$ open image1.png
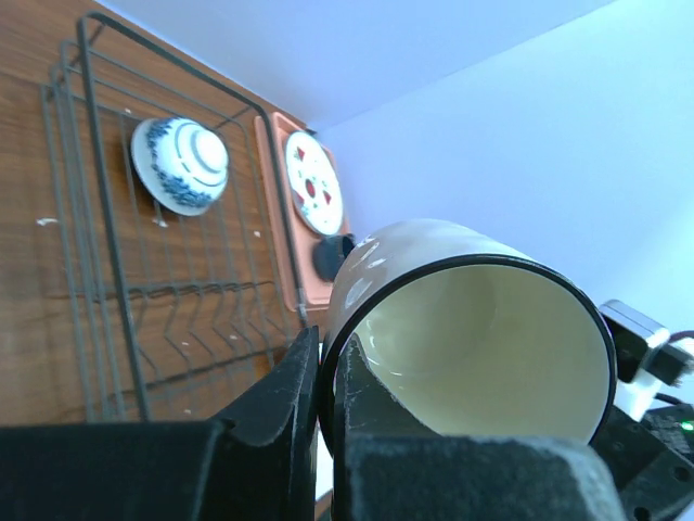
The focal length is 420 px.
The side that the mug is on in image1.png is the right.
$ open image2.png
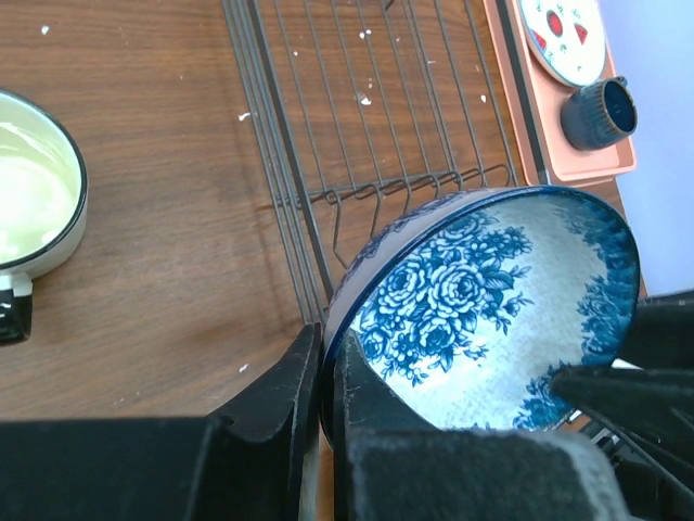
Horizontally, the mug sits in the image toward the right.
